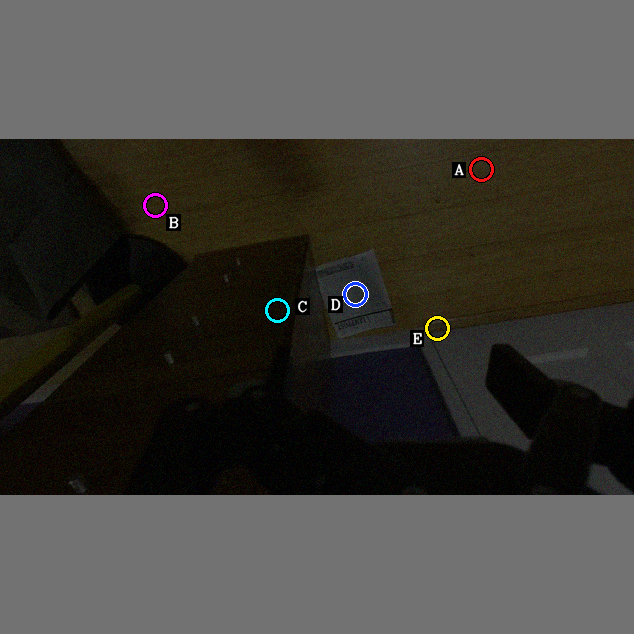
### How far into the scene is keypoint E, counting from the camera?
51.5 in

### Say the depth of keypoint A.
42.4 in

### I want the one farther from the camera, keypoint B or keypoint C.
Keypoint B

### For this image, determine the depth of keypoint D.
49.3 in

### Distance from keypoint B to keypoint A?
39.1 in

